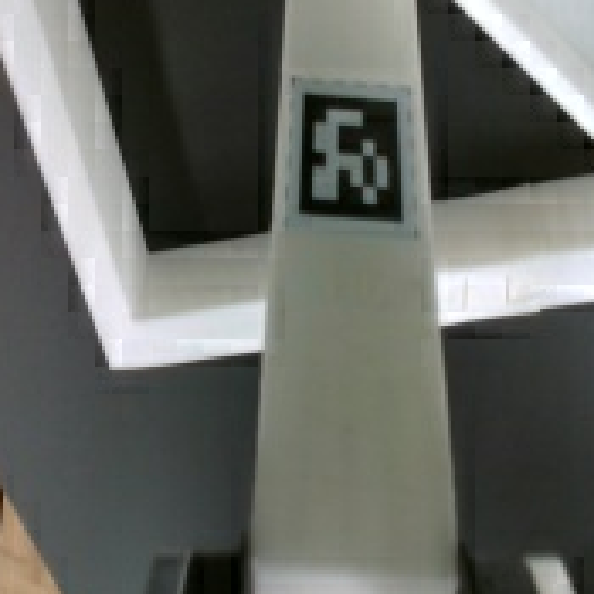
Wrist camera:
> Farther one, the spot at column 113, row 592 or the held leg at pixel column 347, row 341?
The spot at column 113, row 592.
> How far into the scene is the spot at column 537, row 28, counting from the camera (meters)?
Approx. 0.219 m.
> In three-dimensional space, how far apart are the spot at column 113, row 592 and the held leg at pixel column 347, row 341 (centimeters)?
Approx. 42.4 cm.
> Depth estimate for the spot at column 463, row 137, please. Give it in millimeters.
Approx. 258 mm.
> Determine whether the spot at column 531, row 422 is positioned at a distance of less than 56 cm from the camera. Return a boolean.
True
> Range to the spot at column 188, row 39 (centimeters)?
Approx. 24.8 cm.
